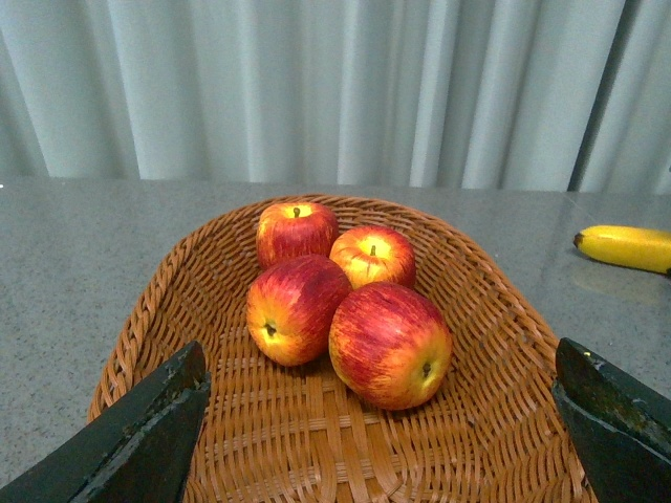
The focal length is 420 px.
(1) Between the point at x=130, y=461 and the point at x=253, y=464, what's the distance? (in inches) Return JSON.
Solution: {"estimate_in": 7.0}
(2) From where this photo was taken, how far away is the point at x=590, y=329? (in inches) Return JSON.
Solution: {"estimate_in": 13.7}
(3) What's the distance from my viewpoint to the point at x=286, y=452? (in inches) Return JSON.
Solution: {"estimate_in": 9.1}
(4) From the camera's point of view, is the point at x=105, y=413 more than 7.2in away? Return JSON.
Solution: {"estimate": false}
